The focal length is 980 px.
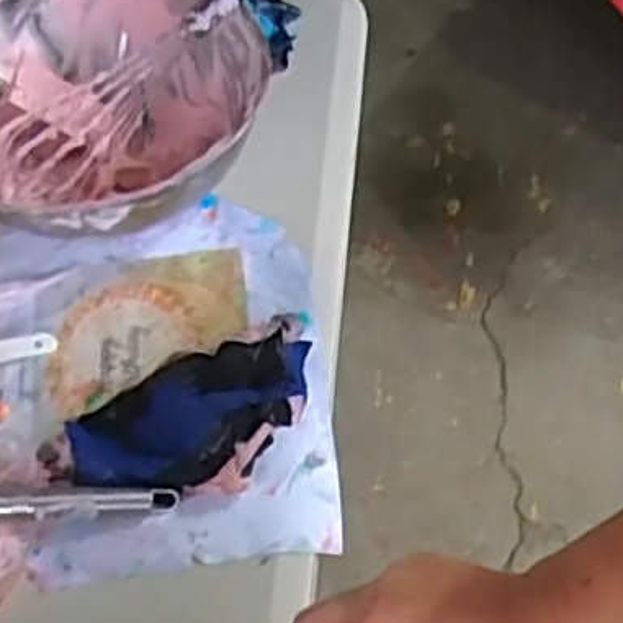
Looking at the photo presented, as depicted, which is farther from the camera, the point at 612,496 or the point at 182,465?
the point at 612,496

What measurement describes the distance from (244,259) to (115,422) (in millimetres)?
151

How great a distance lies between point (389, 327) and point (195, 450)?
1.000 metres

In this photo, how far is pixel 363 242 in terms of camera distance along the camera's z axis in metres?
1.686

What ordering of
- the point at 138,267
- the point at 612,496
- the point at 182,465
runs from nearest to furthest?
the point at 182,465
the point at 138,267
the point at 612,496

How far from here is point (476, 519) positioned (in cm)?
139.2

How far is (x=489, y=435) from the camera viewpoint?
1.445m

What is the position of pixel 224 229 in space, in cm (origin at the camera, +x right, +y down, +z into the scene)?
(-5.9, -5.6, 71.9)

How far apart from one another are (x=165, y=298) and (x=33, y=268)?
3.89 inches

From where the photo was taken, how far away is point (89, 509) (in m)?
0.579

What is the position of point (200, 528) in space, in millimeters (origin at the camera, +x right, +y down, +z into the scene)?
(-64, 129, 583)

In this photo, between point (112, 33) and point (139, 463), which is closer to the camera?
point (139, 463)

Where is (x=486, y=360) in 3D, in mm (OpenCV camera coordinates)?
(276, 78, 1514)

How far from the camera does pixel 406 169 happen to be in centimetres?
181.2

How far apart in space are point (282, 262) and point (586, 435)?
888 millimetres

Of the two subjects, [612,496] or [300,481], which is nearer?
[300,481]

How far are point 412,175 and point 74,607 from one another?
133.4 cm

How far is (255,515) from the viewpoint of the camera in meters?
0.588

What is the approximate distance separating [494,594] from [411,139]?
1570mm

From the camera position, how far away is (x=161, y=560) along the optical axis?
573 millimetres

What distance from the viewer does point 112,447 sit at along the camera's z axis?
60.2 cm

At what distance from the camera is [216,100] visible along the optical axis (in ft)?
2.523

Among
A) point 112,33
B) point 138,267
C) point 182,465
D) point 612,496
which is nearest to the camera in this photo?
point 182,465
